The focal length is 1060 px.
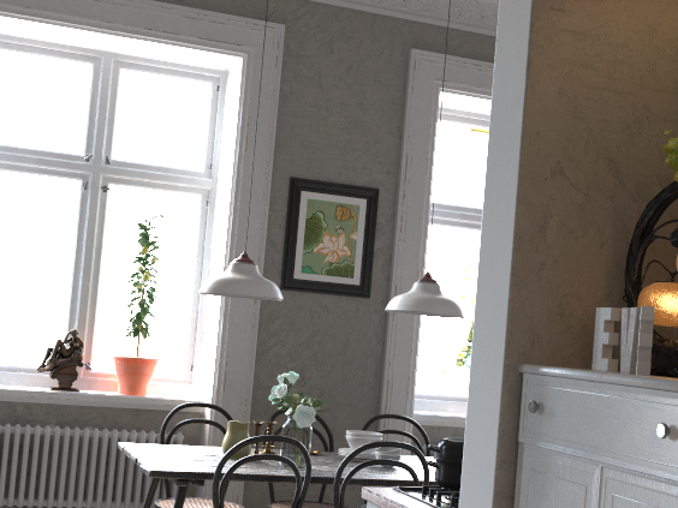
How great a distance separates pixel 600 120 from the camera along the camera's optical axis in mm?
2550

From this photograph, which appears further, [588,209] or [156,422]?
[156,422]

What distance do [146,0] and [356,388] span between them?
92.9 inches

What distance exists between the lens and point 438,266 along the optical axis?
10415mm

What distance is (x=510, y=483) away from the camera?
2430mm

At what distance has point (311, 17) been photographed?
5.91m

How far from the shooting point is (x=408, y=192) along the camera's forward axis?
6.02 m

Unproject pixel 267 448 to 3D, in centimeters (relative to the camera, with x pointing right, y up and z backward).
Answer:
(-34, -92, -499)

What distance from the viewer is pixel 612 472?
2066 millimetres

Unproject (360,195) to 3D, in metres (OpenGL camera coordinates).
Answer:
(0.12, 0.33, -5.94)

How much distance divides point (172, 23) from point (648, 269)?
3.67 m

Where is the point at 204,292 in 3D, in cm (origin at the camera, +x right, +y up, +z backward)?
(-58, -17, -464)

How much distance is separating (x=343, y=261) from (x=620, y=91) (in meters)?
3.42

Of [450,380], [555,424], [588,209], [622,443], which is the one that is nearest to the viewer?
[622,443]

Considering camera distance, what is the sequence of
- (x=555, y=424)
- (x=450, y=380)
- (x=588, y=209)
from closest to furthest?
(x=555, y=424) < (x=588, y=209) < (x=450, y=380)

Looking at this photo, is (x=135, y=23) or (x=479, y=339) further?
(x=135, y=23)

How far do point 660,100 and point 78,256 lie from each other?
392cm

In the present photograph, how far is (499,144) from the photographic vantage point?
102 inches

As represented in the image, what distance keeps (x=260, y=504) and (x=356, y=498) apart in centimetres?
55

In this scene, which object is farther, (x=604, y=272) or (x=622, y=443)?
(x=604, y=272)

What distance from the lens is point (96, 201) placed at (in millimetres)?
5845

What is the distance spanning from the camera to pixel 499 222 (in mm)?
2538

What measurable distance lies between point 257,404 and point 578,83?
11.6ft
